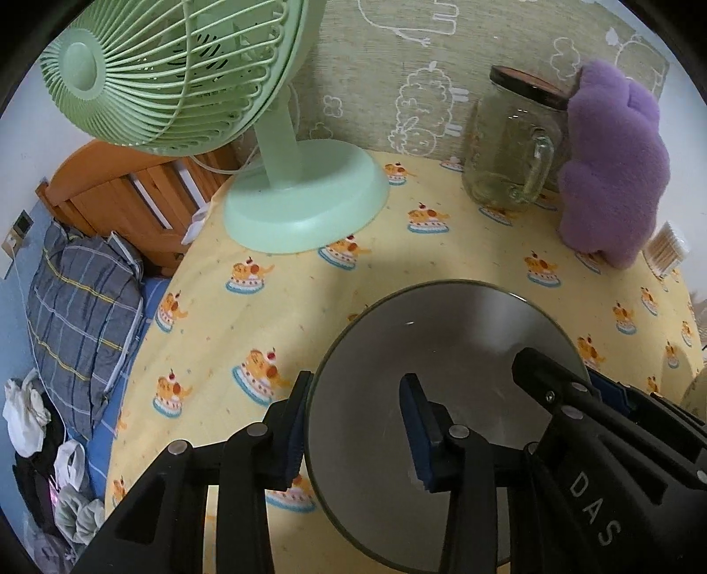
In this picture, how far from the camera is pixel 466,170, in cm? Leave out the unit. 23.8
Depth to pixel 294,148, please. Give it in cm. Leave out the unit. 20.9
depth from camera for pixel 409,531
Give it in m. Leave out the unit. 0.084
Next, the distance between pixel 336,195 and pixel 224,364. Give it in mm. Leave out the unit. 167
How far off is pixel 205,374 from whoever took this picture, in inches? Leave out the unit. 6.9
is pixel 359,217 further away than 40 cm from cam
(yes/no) No.
